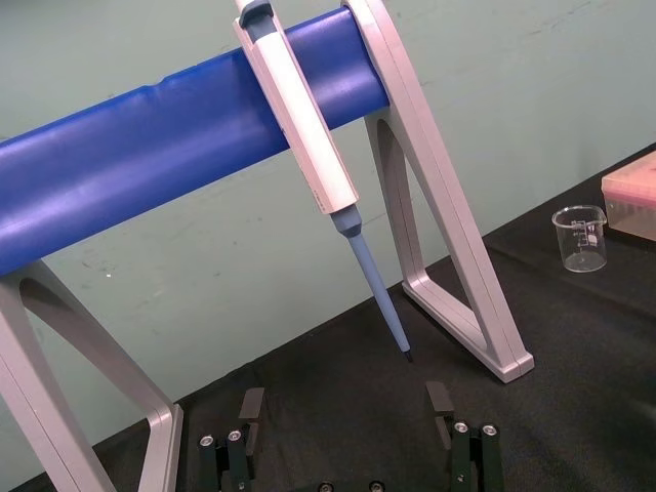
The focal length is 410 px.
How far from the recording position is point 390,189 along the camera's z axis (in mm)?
326

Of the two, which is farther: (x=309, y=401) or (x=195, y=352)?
(x=195, y=352)

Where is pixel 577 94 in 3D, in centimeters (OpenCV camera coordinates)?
(47.1, -29.0, 77.1)

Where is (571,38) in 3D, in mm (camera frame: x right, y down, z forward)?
(433, -376, 727)

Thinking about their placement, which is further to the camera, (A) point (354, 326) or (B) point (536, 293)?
(A) point (354, 326)

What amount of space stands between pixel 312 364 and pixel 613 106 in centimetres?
82.1

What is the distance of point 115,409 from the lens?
666 mm

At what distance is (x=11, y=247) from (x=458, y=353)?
0.304m

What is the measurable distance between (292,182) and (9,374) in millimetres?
464

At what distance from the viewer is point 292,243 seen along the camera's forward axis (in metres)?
0.676

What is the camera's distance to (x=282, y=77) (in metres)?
0.217

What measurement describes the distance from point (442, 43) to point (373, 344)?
0.531 m

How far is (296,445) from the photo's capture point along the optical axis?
0.293 m

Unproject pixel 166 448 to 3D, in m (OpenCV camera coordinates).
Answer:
(-0.138, 0.169, 0.337)

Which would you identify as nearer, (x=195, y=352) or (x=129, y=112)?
(x=129, y=112)

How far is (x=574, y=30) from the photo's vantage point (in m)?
0.724

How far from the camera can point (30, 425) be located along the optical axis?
23.9 centimetres

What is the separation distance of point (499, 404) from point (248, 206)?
47.9 cm

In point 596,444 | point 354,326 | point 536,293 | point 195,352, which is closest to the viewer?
point 596,444

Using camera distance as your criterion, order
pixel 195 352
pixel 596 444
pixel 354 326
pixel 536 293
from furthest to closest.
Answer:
pixel 195 352 → pixel 354 326 → pixel 536 293 → pixel 596 444

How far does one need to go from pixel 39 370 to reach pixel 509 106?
771 millimetres

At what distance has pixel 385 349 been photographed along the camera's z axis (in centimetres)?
34.8

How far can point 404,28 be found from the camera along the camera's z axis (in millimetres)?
633
